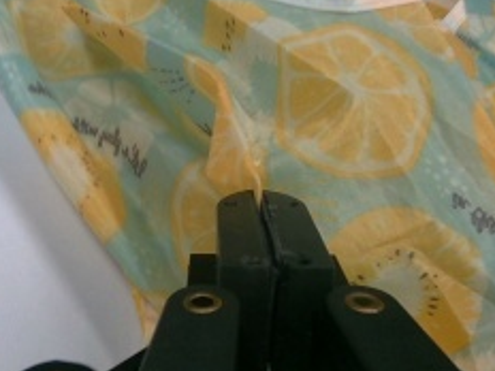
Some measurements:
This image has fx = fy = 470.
Estimate the camera's range to the bag at [321, 124]. Roughly is fine. Say it as you would aloud. One hundred twenty-nine millimetres.
the spot at pixel [7, 86] or the spot at pixel [374, 195] nearer to camera The spot at pixel [374, 195].
Estimate the real-world distance between the spot at pixel [7, 86] and the spot at pixel [209, 118]. Roughly is fine. Say it as you would aloud. Sixty-six millimetres.
